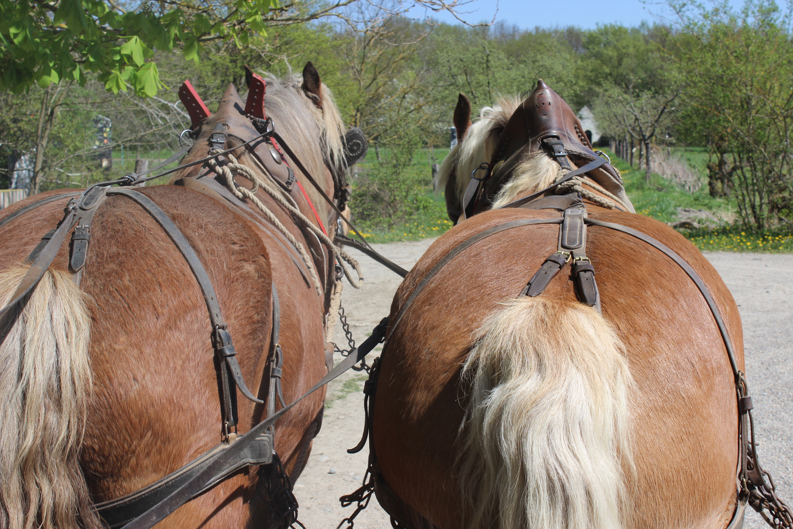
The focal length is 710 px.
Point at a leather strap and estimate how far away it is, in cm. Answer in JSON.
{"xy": [210, 302], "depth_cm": 127.2}
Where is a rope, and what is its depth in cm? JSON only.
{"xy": [288, 206], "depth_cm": 176.3}
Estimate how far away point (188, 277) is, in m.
1.270
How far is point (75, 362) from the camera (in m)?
1.150
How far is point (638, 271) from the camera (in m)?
1.234
